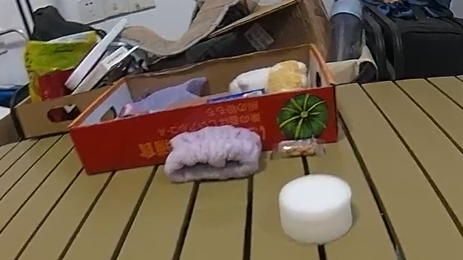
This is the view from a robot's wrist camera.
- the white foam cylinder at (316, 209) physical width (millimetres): 61
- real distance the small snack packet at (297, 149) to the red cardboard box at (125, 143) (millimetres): 209
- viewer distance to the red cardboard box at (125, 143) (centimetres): 49.1
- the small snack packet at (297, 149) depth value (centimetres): 43.8
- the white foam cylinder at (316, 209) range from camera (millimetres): 299
